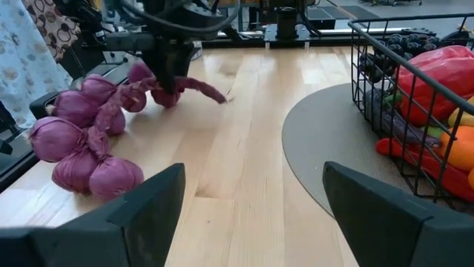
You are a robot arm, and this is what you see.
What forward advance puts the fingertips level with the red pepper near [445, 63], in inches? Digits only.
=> 6.4
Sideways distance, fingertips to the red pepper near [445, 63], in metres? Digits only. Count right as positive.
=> +0.208
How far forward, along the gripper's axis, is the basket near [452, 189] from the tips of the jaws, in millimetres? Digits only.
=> 97
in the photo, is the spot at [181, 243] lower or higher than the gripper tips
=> lower
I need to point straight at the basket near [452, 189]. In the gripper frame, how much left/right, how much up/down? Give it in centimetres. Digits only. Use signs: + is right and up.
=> [+19.4, -7.2]
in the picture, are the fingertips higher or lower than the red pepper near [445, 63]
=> lower
